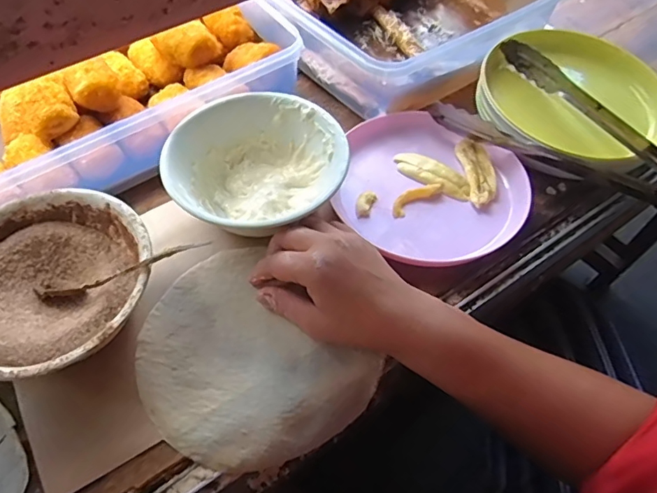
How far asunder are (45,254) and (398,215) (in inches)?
11.96

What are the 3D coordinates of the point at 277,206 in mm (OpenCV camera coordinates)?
(-48, -37, 454)

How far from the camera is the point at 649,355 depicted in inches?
49.90

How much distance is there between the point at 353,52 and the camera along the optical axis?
47.4 cm

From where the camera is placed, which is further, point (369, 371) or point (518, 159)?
point (518, 159)

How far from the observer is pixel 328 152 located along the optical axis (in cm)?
44.0

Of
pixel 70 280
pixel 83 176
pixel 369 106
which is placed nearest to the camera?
pixel 70 280

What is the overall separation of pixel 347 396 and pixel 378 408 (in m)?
0.244

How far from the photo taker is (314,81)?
561 millimetres

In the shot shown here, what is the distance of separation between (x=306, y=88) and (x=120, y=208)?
0.919ft

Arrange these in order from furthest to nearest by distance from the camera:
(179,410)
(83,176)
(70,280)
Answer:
(83,176) → (70,280) → (179,410)

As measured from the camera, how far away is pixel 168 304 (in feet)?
1.307

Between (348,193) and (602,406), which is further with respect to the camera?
(348,193)

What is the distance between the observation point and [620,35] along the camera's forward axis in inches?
29.04

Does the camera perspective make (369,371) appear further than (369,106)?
No

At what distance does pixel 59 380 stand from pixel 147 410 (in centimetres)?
7.2

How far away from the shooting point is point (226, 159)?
1.561 ft

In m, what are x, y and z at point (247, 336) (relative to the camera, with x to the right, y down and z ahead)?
(-0.064, 0.071, 0.383)

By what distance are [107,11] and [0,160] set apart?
430 mm

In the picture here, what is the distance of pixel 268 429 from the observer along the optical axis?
34.3 cm

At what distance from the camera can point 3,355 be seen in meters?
0.325

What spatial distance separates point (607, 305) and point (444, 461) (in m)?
1.000

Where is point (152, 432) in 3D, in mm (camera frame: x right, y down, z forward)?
(-123, 130, 338)
